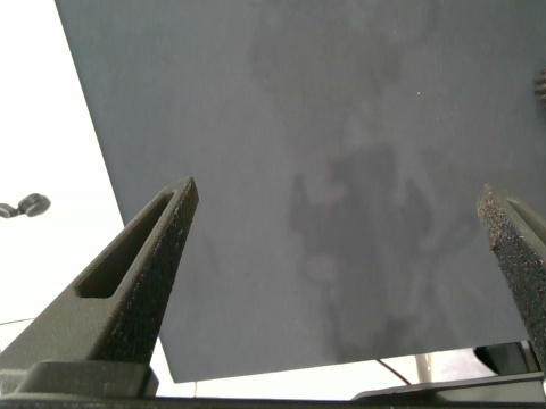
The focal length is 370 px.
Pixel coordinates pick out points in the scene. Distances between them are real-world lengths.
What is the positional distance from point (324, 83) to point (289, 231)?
0.146 meters

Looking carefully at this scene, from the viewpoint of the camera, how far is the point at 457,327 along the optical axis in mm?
347

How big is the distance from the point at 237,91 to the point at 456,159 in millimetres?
214

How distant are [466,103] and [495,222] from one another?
0.798 ft

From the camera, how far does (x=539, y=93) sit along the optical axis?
292 mm

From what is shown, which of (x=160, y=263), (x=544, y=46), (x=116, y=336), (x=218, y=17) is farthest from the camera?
(x=218, y=17)

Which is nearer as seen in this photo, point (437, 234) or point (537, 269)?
point (537, 269)

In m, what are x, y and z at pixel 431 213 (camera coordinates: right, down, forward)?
(0.149, 0.008, 0.335)

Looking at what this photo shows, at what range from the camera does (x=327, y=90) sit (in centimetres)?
33.7

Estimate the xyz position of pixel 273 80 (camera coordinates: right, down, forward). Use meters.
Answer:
(0.001, -0.117, 0.347)

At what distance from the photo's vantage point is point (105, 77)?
0.385 m

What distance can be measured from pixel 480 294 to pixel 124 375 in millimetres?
358

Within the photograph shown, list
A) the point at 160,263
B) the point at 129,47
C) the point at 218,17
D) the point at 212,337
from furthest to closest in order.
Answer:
the point at 212,337 > the point at 129,47 > the point at 218,17 > the point at 160,263

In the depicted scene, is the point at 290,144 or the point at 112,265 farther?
the point at 290,144

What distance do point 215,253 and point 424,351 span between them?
23.6 cm

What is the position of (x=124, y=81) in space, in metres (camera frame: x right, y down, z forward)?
(-0.147, -0.123, 0.381)

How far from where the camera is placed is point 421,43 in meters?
0.311

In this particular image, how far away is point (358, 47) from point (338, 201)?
142 millimetres

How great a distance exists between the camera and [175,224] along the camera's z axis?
11.0 cm

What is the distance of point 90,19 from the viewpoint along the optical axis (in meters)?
0.378

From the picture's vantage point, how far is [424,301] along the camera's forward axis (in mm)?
351

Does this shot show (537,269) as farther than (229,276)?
No

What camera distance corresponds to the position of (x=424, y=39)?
0.310 metres
